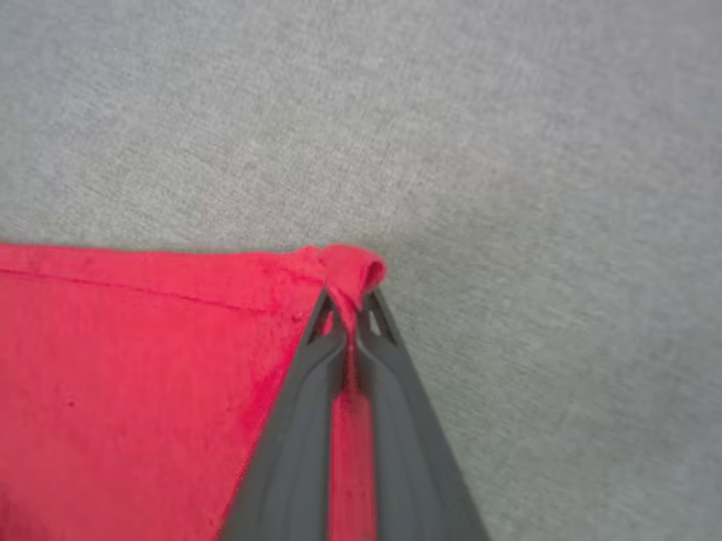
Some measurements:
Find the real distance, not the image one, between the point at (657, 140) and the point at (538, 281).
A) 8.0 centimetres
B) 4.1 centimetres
A)

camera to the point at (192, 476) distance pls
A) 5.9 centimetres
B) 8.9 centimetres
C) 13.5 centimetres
C)

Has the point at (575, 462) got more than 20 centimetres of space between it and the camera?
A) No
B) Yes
A)

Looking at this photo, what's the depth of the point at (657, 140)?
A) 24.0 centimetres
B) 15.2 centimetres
B)

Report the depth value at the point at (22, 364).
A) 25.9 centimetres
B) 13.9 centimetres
B)

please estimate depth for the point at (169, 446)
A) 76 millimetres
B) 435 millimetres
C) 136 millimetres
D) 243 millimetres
C)

